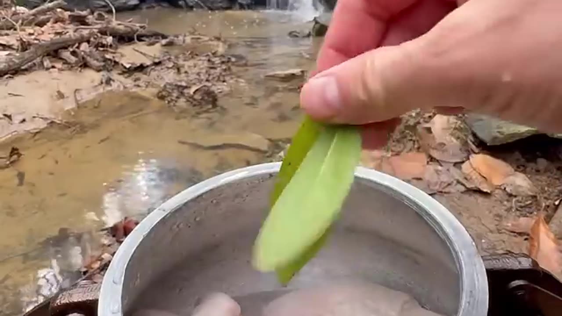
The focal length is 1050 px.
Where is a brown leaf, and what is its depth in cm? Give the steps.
Location: (441, 147)
Opposite edges: (417, 134), (466, 158)
Span in pixels = sqrt((466 - 417)**2 + (158 - 134)**2) = 55 px
Actual span ~ 7.0 cm
Distance = focal length * actual span / span in pixels = 1050 * 7.0 / 55 = 133.6 cm
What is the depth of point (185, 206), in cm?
93.4
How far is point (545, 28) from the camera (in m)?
0.785
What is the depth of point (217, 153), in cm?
139.3
